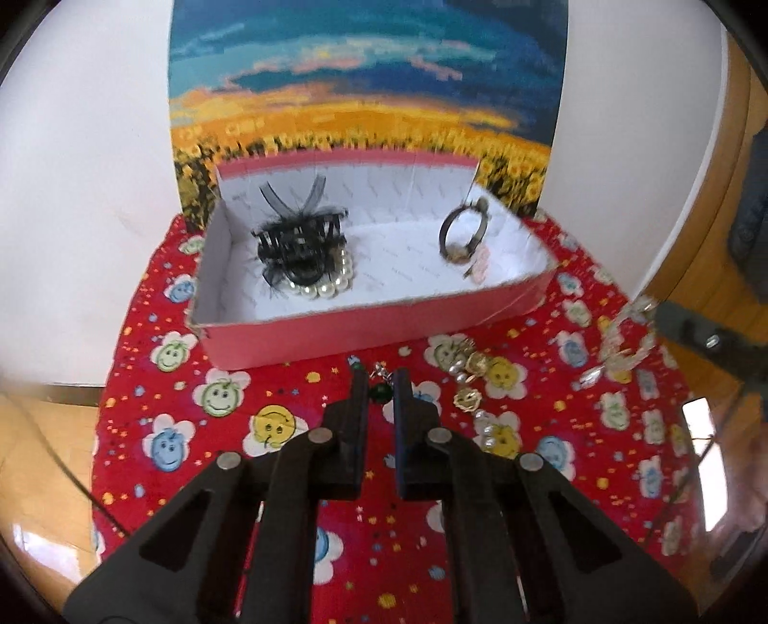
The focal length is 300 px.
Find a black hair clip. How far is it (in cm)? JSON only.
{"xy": [297, 244], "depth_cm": 21.4}
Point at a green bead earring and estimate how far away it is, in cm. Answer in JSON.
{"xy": [382, 391], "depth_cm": 12.5}
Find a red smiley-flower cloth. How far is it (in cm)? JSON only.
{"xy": [231, 431], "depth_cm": 15.1}
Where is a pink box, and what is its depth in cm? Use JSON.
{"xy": [336, 331], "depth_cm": 17.7}
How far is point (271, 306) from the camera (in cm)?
22.1
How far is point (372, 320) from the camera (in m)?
0.18
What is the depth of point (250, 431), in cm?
15.3
